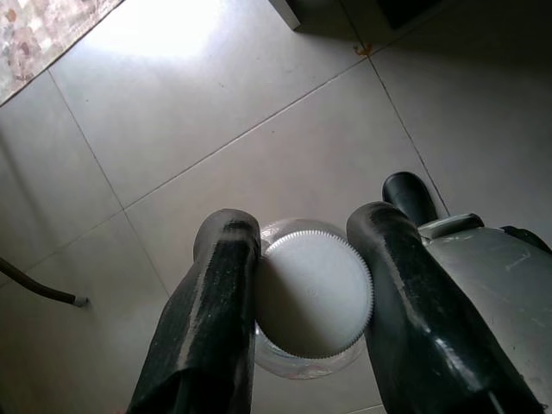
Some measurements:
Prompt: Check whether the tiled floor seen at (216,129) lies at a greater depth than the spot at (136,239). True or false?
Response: False.

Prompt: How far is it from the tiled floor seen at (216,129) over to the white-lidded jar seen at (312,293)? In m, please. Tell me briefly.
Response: approx 0.632 m

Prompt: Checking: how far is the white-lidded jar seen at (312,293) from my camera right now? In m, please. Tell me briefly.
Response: 0.077 m, roughly.

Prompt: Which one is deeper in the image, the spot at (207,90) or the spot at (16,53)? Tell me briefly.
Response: It's the spot at (16,53).

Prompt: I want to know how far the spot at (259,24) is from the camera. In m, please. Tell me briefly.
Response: 0.615 m, roughly.

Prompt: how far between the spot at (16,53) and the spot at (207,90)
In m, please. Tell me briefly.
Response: The distance is about 0.475 m.

